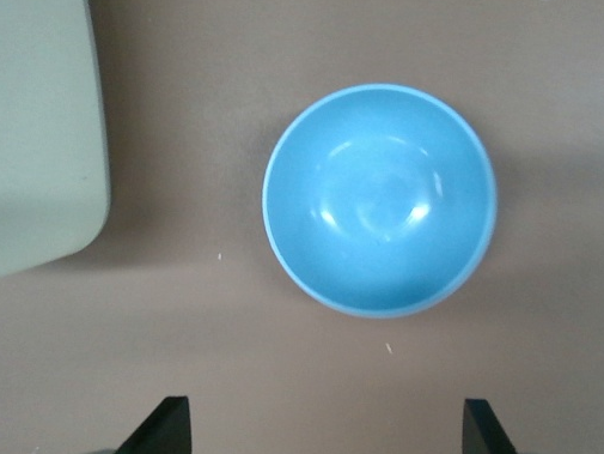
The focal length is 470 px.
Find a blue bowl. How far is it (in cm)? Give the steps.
Position in the image: (379, 203)
Edge pixels: (263, 200), (495, 200)
Size in pixels = 495 − 263 = 232 px
Real size ≈ 13.6 cm
Distance = focal length × real size ÷ size in pixels = 470 × 13.6 ÷ 232 = 27.6 cm
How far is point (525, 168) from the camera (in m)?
0.307
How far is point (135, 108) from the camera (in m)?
0.305
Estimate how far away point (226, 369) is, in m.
0.339
